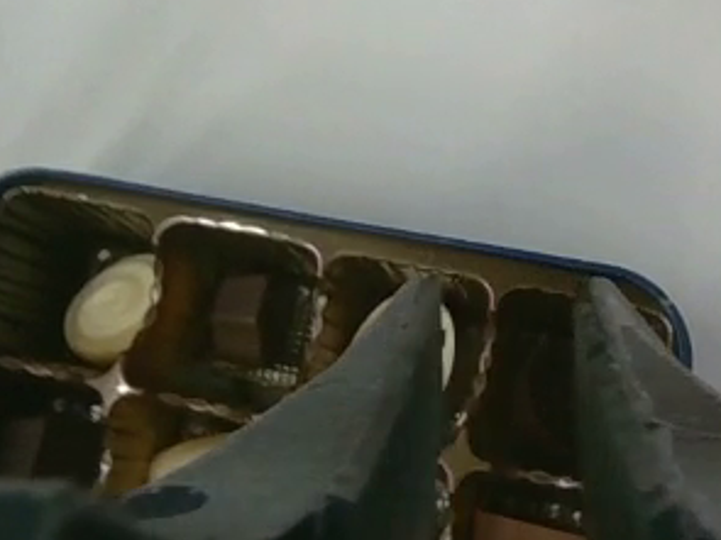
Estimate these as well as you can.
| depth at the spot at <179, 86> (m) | 0.336 |
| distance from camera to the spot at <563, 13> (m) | 0.315 |
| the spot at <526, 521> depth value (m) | 0.267 |
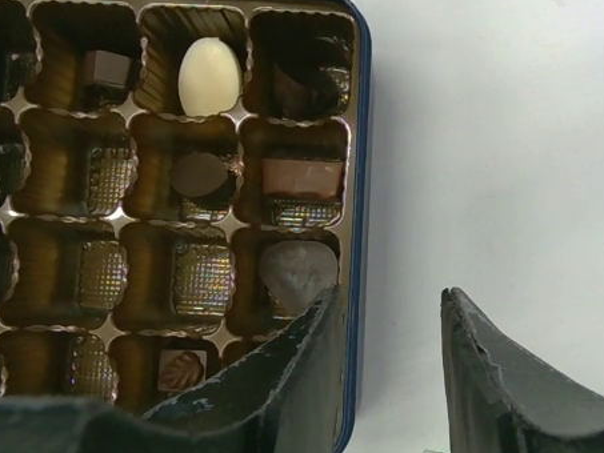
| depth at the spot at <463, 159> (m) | 0.264 |
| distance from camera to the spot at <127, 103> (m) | 0.235 |
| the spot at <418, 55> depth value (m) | 0.273 |
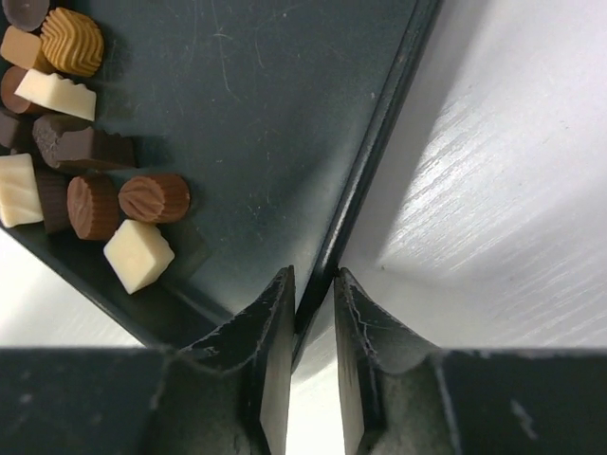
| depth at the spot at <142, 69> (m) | 0.203 |
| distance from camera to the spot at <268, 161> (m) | 0.172 |
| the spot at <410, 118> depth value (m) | 0.142 |
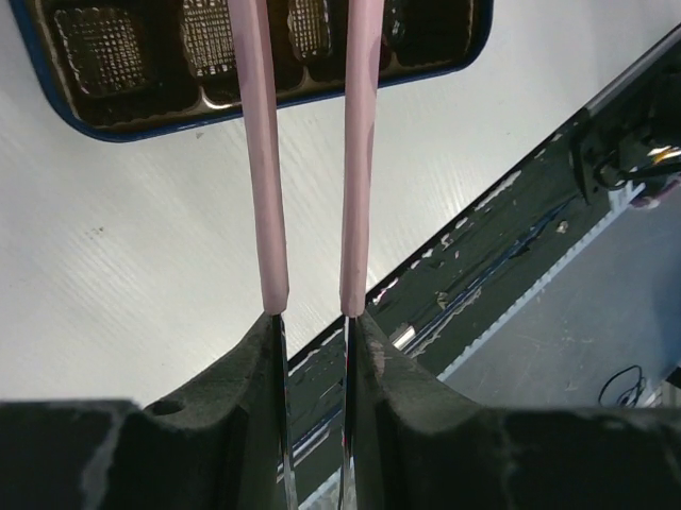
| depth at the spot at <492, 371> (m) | 0.430 |
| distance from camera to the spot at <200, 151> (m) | 0.220 |
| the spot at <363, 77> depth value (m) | 0.096 |
